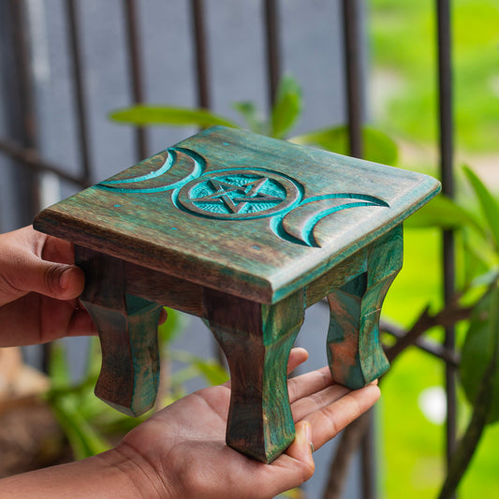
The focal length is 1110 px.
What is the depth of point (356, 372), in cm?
63.3
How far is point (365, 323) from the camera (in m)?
0.63
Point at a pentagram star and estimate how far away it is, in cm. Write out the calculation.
Position in the image: (237, 195)
Edges: (193, 199), (280, 198)
Apparent span = √((280 − 193)² + (199 − 198)²) = 87 px
True span ≈ 4.5 cm
Distance = focal length × true span / apparent span = 1110 × 4.5 / 87 = 57.4 cm
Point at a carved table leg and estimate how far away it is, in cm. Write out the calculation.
Position in the image: (256, 368)
Edges: (251, 302), (266, 462)
Apparent span = √((266 − 251)² + (462 − 302)²) = 161 px
True span ≈ 8.1 cm
Distance = focal length × true span / apparent span = 1110 × 8.1 / 161 = 55.8 cm
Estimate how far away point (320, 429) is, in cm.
60.4
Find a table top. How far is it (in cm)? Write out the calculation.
Position in the image: (242, 211)
Edges: (36, 222), (438, 188)
Apparent span = √((438 − 36)² + (222 − 188)²) = 403 px
True span ≈ 20.6 cm
Distance = focal length × true span / apparent span = 1110 × 20.6 / 403 = 56.7 cm
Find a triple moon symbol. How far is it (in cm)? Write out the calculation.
Position in the image: (239, 195)
Edges: (98, 183), (388, 206)
Apparent span = √((388 − 98)² + (206 − 183)²) = 291 px
True span ≈ 15.2 cm
Distance = focal length × true span / apparent span = 1110 × 15.2 / 291 = 58.0 cm
